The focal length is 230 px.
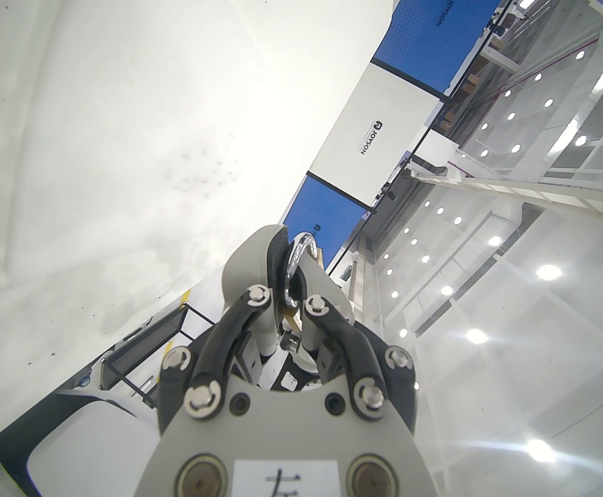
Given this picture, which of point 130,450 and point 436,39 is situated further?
point 436,39

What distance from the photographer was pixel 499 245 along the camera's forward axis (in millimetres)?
7026

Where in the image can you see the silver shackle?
[301, 242]

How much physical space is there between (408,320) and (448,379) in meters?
2.436

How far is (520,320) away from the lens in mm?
5724

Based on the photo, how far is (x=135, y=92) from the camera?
0.121 meters

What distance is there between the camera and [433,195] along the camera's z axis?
9998 millimetres

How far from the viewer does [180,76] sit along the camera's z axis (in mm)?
140

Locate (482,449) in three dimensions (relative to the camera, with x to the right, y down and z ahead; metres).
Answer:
(4.977, 5.295, 5.321)

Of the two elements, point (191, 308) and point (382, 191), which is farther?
point (382, 191)

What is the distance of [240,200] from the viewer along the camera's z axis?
1.143 ft

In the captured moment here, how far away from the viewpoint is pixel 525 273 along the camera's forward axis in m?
6.014

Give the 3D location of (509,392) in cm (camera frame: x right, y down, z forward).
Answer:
(559.8, 374.1, 534.1)

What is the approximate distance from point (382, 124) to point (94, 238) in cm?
298.3

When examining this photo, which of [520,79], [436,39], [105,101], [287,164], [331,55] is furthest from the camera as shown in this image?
[520,79]

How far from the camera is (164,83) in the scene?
13.3 centimetres

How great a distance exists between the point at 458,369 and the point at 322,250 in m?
6.829

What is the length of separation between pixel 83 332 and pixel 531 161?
1017.6cm
